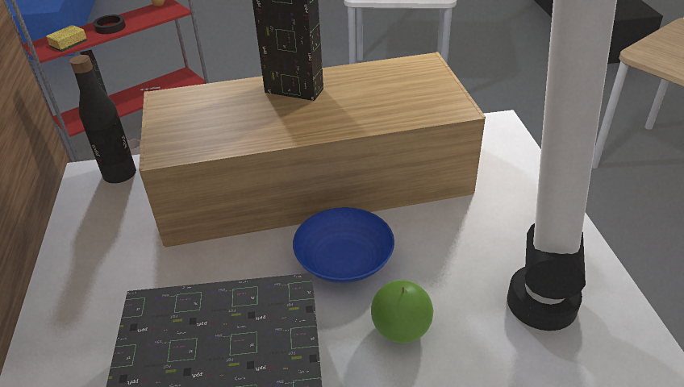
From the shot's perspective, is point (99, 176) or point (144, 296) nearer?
point (144, 296)

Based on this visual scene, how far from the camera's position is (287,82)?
0.972 m

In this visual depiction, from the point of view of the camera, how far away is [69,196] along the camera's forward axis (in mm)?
1054

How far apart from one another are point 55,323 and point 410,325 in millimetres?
497

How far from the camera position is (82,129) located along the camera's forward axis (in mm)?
2024

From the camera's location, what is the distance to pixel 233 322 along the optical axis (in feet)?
2.332

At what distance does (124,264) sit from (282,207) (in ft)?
0.847

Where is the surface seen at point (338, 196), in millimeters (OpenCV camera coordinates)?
(-6, 5, 960)

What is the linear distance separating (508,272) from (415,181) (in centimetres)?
20.6

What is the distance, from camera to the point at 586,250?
915 millimetres

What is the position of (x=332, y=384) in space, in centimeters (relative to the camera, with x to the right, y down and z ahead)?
(-1.2, 24.1, 75.4)

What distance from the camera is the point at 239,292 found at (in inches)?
29.35

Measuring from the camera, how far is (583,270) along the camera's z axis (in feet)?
2.409

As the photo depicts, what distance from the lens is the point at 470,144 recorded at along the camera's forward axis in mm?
950

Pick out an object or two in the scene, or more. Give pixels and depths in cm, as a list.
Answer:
- bowl (344, 244): 93.6 cm
- bottle (102, 125): 100.0 cm

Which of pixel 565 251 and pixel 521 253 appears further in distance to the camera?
pixel 521 253

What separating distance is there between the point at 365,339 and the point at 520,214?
0.352 metres

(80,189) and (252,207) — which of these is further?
(80,189)
